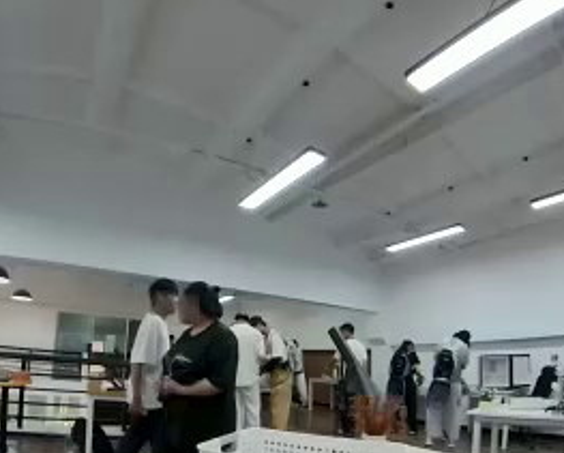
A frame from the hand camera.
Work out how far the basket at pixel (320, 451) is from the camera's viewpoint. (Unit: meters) 0.62
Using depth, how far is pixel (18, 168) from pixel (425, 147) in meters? 4.95
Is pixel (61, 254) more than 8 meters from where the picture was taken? No.
